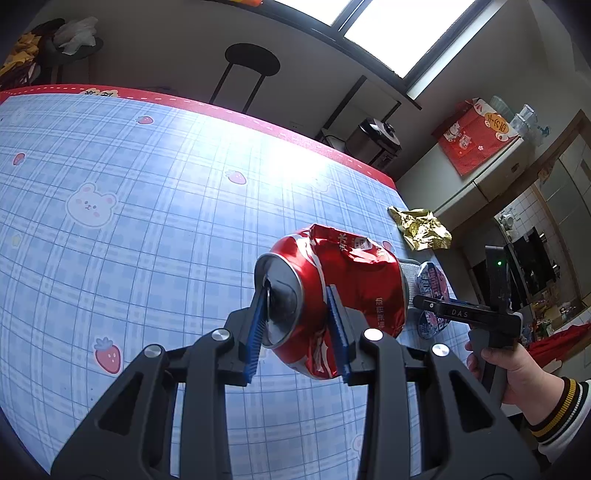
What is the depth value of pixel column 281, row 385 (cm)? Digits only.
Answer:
17.5
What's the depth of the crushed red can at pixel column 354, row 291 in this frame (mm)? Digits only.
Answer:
117
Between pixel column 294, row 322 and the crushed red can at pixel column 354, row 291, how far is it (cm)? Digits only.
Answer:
3.9
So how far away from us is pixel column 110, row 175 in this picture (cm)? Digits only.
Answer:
18.9
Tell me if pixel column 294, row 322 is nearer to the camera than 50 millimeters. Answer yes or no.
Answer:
no
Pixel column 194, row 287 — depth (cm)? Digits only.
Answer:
18.7
